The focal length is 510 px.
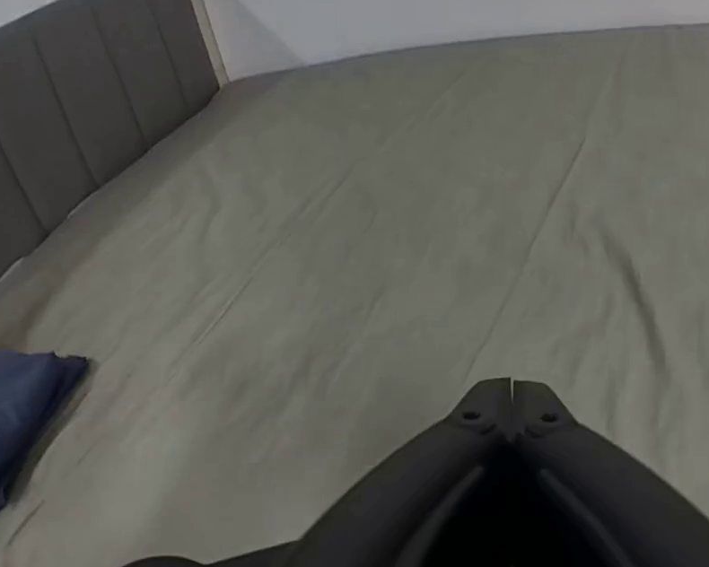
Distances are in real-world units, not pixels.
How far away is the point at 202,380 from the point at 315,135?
0.472 meters

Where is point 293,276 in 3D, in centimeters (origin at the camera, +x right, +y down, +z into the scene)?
(-6.2, -0.6, 53.2)

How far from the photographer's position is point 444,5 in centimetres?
97.3

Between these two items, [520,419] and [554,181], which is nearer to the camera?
[520,419]

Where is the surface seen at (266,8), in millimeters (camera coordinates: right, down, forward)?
(-249, -646, 1130)

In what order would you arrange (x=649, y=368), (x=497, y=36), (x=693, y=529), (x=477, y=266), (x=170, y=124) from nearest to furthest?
(x=693, y=529) → (x=649, y=368) → (x=477, y=266) → (x=497, y=36) → (x=170, y=124)

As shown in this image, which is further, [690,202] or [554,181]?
[554,181]

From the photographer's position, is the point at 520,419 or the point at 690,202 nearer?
the point at 520,419

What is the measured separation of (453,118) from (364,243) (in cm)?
28.5

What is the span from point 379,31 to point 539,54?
0.411 metres

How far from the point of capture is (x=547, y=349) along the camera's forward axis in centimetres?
36.4

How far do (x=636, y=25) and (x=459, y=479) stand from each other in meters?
1.082

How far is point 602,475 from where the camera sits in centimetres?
6.6

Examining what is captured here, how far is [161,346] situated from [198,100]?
0.857 m

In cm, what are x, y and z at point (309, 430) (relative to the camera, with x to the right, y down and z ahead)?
(-3.8, 11.0, 38.5)

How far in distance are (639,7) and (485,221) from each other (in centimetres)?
72.5

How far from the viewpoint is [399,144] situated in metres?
0.685

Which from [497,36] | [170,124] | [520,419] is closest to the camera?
[520,419]

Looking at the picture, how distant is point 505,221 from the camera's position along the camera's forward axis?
491mm

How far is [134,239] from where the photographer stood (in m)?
0.712

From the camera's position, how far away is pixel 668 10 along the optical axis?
791 millimetres

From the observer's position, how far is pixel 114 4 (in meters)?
0.917

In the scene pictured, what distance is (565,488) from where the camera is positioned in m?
0.068
